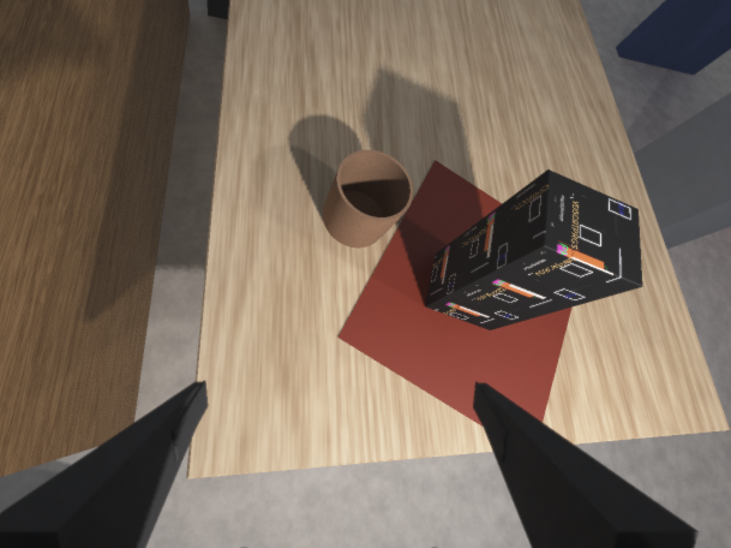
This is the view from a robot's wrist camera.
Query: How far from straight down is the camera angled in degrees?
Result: about 26 deg
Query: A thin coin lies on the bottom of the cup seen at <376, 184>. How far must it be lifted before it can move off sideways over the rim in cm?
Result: about 7.5cm
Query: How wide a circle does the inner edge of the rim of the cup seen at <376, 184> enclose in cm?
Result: about 7.5cm
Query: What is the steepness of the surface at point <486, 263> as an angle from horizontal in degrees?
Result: about 90 deg
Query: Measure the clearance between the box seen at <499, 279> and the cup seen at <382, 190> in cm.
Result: about 6.7cm
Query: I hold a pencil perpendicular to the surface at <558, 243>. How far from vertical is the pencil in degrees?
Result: about 1 deg
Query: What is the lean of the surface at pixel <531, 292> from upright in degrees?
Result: about 0 deg
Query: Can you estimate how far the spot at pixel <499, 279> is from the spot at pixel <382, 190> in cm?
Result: about 17.7cm
